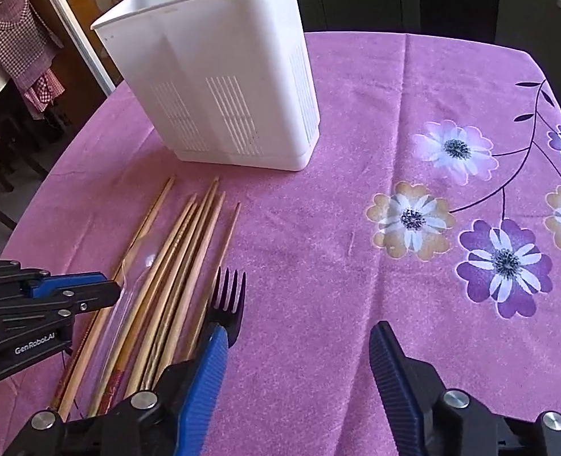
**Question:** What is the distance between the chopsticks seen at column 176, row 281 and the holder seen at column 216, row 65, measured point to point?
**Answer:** Just about 151 millimeters.

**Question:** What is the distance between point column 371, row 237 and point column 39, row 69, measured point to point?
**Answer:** Just about 1378 millimeters.

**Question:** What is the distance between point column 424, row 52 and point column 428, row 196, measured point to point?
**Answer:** Just about 222 millimeters.

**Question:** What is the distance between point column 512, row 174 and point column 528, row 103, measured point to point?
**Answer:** Just about 113 millimeters.

